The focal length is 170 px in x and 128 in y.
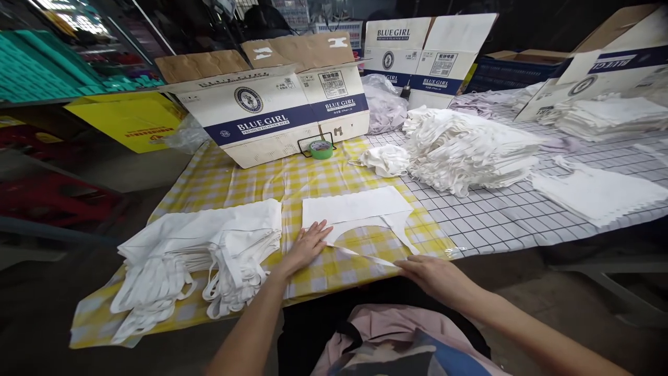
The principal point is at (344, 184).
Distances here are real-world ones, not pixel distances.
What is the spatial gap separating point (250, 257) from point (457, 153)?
612 millimetres

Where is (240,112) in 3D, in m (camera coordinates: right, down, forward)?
(-0.342, -0.314, 0.541)

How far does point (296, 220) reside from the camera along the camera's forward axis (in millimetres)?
471

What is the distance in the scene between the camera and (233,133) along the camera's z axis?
562mm

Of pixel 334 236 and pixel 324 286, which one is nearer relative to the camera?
pixel 324 286

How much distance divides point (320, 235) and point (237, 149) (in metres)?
0.500

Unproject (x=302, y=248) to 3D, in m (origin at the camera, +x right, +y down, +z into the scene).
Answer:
(-0.093, 0.186, 0.358)

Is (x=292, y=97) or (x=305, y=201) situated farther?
(x=292, y=97)

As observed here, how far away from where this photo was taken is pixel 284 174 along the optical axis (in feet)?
2.067

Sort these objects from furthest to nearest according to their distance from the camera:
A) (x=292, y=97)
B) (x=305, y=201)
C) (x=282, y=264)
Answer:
(x=292, y=97), (x=305, y=201), (x=282, y=264)

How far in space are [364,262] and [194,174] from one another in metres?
0.760

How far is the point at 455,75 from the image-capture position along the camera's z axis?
73.5 cm

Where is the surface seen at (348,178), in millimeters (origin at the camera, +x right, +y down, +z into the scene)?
(13, -29, 599)

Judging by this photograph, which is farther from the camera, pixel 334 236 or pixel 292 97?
pixel 292 97

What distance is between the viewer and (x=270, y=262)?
1.301 ft

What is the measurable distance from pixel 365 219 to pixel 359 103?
61.2 cm

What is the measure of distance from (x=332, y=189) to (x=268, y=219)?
230mm

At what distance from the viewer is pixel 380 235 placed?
1.406 ft

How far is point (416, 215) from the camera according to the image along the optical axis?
470 millimetres

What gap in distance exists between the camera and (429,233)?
0.428 m

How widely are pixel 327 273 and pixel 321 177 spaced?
388mm

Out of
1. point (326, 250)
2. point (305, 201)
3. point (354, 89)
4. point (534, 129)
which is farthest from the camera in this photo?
point (534, 129)

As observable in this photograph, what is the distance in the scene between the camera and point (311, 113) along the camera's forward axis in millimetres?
620
